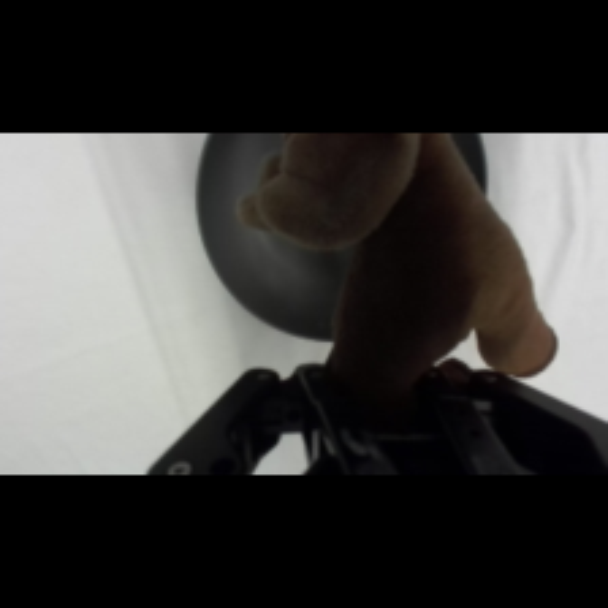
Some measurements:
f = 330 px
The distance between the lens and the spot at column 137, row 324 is 11.1 in.
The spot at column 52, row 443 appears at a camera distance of 12.6 in.
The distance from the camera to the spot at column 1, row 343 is 11.2 in.
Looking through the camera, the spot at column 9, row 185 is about 9.6 in away.
